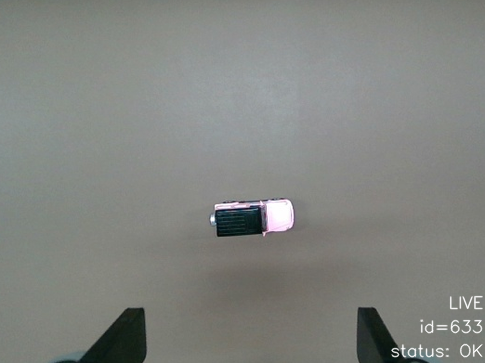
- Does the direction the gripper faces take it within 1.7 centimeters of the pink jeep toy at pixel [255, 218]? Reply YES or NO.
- NO
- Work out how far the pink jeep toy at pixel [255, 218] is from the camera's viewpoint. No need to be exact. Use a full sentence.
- The distance between the lens and the pink jeep toy at pixel [255, 218] is 56 centimeters.
